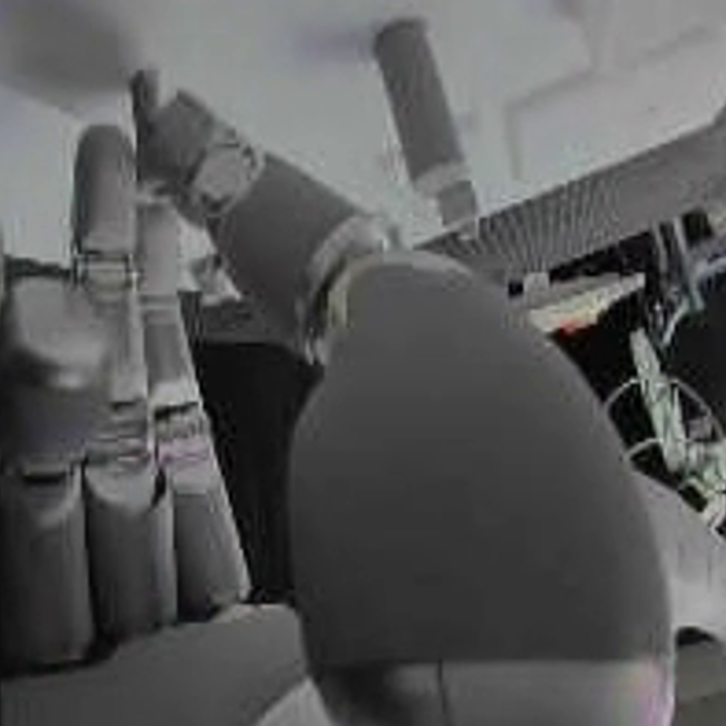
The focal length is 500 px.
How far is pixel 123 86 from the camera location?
0.452 ft

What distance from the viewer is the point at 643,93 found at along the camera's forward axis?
240 mm

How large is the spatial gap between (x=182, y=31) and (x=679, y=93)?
0.281m

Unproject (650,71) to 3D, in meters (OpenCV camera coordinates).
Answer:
(0.150, -0.112, 0.217)

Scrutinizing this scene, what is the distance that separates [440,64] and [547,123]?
0.096 meters

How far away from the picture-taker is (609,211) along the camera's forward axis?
51.1 centimetres

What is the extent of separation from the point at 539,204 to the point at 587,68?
21.4 centimetres

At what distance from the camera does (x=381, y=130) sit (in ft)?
0.689

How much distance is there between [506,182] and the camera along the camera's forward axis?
12.27 inches

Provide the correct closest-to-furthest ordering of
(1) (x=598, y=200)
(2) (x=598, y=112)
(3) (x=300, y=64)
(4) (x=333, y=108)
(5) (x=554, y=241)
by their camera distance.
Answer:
(3) (x=300, y=64) → (4) (x=333, y=108) → (2) (x=598, y=112) → (1) (x=598, y=200) → (5) (x=554, y=241)

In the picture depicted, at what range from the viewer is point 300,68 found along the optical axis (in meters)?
0.159

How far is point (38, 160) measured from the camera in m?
0.151

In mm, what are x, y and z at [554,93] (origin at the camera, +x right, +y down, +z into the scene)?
(95, -100, 219)

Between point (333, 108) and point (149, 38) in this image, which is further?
point (333, 108)

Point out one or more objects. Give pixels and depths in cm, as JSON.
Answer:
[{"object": "small peg", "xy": [429, 105], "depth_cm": 12.5}]

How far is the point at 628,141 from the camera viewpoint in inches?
11.90

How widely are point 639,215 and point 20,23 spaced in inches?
25.49

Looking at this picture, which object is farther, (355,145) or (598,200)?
(598,200)
